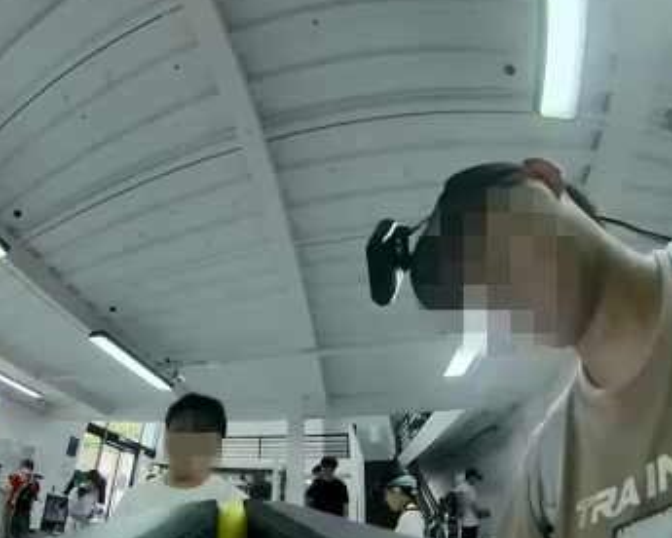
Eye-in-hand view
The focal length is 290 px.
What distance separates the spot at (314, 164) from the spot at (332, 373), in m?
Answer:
Roughly 2.461 m in a straight line.
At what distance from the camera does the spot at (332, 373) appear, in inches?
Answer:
Around 133.0 in.
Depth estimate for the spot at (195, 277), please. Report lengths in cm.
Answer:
208.3 cm.
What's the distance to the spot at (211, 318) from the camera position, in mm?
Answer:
Close to 2438 mm.
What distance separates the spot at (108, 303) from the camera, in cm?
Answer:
That's 206.8 cm.
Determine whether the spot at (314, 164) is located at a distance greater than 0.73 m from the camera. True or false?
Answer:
true
